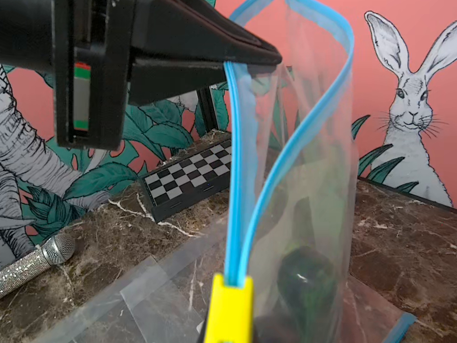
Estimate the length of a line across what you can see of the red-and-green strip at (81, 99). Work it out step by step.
Actual size ≈ 2.7 cm
Edge pixels: (81, 131), (82, 63)
Size in pixels = √((82 − 81)² + (131 − 63)²) = 68 px
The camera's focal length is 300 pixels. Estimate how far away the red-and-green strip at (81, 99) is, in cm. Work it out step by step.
Distance from the camera = focal length × actual size / size in pixels = 300 × 2.7 / 68 = 11.9 cm
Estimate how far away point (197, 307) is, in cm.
44.2
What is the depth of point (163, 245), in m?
0.555
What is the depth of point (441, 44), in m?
0.441
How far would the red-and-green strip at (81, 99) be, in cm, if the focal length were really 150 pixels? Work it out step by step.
Distance from the camera = focal length × actual size / size in pixels = 150 × 2.7 / 68 = 6.0 cm
